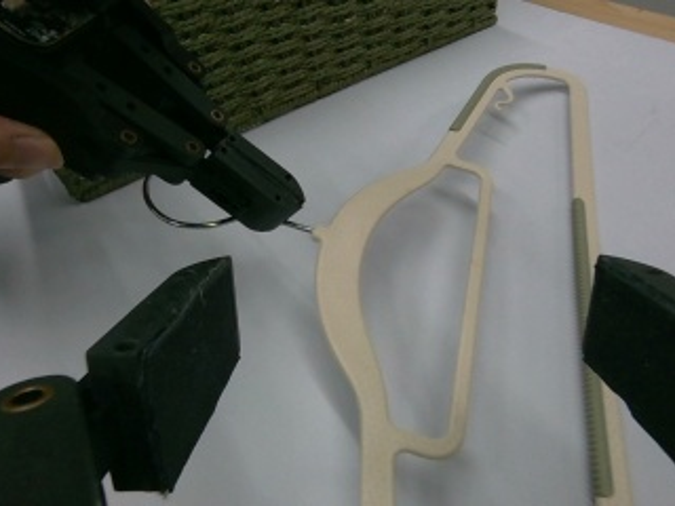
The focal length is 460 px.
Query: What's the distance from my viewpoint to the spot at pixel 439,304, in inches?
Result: 8.2
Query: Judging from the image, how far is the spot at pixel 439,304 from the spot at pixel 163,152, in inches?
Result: 5.1
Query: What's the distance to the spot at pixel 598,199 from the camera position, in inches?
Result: 9.3
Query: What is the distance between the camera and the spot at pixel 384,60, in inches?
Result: 14.3
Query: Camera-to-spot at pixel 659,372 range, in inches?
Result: 3.0
